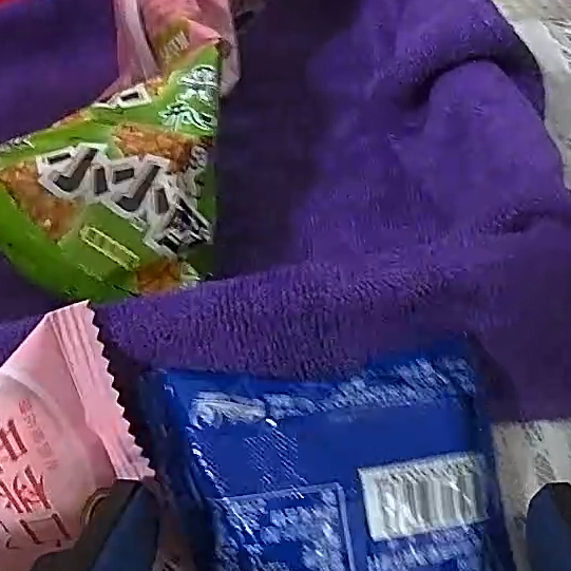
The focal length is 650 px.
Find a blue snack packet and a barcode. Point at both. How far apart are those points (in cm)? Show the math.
Blue snack packet: at (322, 498), depth: about 10.6 cm
Barcode: at (427, 493), depth: about 10.8 cm
Difference across the image: about 1.8 cm
Depth difference = 10.8 - 10.6 = 0.2 cm
Straight-line distance = sqrt(difference across the image^2 + depth difference^2) = sqrt(1.8^2 + 0.2^2) = 1.8 cm
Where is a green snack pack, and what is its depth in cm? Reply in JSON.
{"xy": [99, 208], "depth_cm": 12.2}
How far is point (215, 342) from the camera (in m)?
0.113
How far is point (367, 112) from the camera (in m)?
0.192
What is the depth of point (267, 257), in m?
0.163
